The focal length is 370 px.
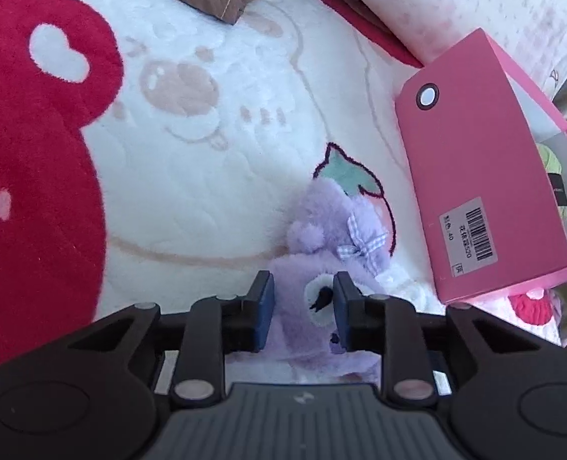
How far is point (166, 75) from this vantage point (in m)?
0.19

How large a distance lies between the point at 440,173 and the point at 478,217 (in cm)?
5.1

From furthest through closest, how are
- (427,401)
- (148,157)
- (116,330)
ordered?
1. (148,157)
2. (116,330)
3. (427,401)

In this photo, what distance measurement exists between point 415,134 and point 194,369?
28.3 cm

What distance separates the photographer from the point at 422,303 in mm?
249

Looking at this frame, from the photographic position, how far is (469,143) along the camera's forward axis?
25.1 centimetres

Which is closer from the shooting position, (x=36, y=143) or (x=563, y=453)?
(x=563, y=453)

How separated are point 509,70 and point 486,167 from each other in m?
0.14

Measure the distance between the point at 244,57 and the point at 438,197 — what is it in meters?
0.18

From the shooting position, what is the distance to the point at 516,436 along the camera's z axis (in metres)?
0.04

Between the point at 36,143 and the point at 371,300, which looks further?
the point at 36,143

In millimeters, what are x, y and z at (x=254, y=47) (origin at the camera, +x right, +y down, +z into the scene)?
(-21, -124, 234)

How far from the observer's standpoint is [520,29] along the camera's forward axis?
0.36 metres

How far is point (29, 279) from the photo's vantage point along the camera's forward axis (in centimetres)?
12.4

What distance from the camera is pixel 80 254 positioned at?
140 millimetres

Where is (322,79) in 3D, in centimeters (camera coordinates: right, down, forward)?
(2.9, -11.2, 26.3)

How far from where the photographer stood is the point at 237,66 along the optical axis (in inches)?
8.70

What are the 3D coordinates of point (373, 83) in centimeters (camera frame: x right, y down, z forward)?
(7.8, -12.7, 30.2)

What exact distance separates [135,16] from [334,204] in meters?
0.16

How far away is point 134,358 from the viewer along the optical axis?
0.245ft

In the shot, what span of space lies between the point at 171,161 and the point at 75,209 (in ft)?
0.18

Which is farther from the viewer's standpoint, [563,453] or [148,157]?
[148,157]

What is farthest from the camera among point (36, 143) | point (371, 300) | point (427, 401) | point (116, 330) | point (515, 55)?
point (515, 55)
